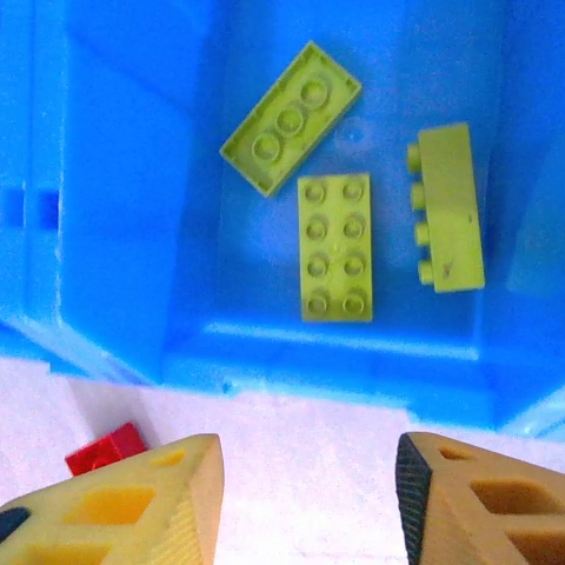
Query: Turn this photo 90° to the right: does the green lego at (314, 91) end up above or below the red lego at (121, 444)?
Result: below
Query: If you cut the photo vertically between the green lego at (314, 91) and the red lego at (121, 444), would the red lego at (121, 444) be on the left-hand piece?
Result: yes
